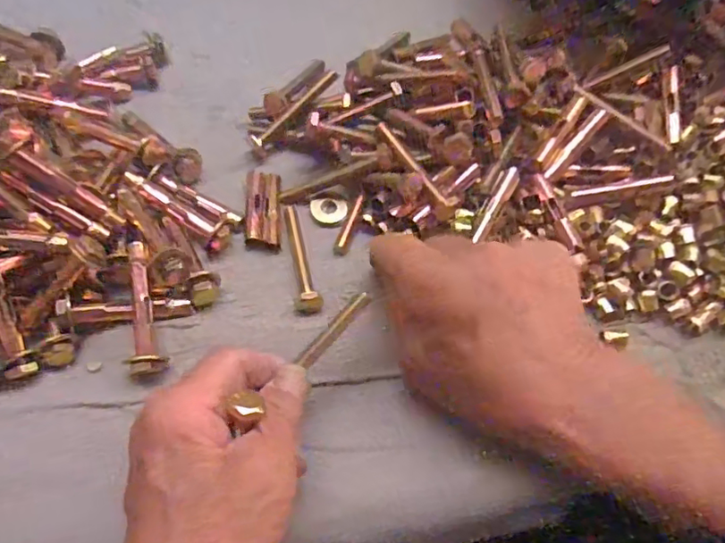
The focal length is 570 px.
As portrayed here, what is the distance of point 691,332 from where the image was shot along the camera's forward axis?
287mm

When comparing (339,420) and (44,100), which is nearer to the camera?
(339,420)

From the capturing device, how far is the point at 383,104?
0.329 meters

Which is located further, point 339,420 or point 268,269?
point 268,269

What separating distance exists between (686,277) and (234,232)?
0.228 metres

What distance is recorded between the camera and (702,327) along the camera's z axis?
286 millimetres

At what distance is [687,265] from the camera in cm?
29.4

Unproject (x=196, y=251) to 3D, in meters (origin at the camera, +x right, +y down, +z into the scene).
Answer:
(-0.090, -0.010, 0.298)

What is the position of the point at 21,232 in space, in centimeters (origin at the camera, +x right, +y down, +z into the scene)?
(-16.2, -1.8, 25.7)

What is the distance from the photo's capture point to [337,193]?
12.78 inches

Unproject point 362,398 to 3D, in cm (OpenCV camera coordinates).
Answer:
(-0.1, 6.0, 26.0)

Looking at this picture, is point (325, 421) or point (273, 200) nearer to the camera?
point (325, 421)

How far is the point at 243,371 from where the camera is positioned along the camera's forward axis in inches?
8.81

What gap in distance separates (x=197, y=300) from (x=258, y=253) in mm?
44

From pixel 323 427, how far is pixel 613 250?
0.556 feet

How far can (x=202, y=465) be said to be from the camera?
182 millimetres

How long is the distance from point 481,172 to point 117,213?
191 millimetres

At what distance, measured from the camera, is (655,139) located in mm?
313

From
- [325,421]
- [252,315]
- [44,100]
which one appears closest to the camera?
[325,421]

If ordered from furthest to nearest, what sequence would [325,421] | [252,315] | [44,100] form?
[44,100] → [252,315] → [325,421]

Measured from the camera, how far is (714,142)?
13.10 inches

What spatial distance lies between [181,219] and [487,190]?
0.160 meters
